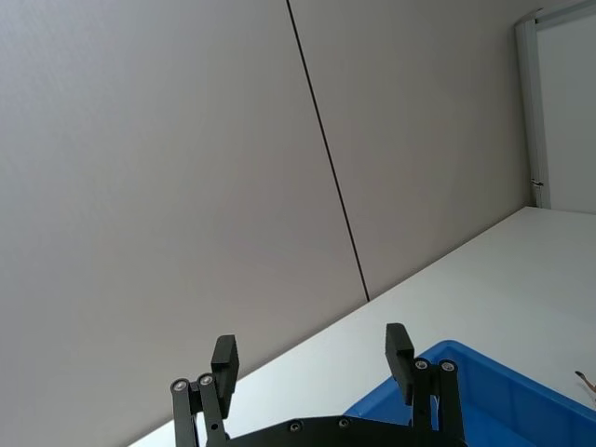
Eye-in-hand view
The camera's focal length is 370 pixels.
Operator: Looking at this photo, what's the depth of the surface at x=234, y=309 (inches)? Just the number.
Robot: 20.1
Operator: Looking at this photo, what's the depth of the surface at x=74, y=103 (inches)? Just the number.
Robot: 15.4
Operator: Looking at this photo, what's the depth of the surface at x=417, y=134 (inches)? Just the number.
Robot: 23.9
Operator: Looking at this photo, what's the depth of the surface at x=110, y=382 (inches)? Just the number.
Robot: 17.8
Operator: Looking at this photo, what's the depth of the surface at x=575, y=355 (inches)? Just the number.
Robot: 15.6
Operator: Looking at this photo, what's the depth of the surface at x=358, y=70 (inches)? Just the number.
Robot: 21.2
